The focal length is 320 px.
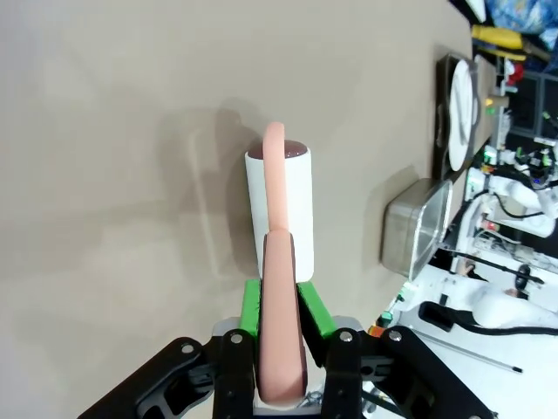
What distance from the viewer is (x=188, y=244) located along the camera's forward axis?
205mm

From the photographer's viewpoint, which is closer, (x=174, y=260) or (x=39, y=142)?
(x=39, y=142)

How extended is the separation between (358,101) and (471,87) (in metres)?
0.570

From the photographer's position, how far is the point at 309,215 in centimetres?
21.2

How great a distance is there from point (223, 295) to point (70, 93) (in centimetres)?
18.0

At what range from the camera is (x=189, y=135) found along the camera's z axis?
0.186m

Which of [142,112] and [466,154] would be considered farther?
[466,154]

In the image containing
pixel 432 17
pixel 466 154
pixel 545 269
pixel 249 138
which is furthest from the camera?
pixel 545 269

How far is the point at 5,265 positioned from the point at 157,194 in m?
0.100

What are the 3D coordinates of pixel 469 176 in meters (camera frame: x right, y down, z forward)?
(1.192, -0.233, 1.717)

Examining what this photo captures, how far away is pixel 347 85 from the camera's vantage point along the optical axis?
29.6cm

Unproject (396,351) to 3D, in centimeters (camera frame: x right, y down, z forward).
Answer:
(4.1, 4.8, 9.8)

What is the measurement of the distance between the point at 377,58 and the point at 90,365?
1.329ft

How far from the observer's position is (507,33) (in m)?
1.111

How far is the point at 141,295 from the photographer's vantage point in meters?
0.186

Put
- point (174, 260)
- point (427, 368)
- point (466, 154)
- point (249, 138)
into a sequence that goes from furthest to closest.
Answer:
point (466, 154)
point (249, 138)
point (174, 260)
point (427, 368)

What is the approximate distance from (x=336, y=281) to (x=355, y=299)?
8.2 centimetres

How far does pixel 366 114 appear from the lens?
335 mm

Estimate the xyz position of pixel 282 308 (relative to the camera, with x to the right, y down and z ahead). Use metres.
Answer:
(0.002, 0.038, 0.124)

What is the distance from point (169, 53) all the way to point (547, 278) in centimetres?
481.2

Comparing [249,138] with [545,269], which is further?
[545,269]

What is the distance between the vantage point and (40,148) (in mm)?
122

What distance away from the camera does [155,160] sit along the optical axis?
0.568ft
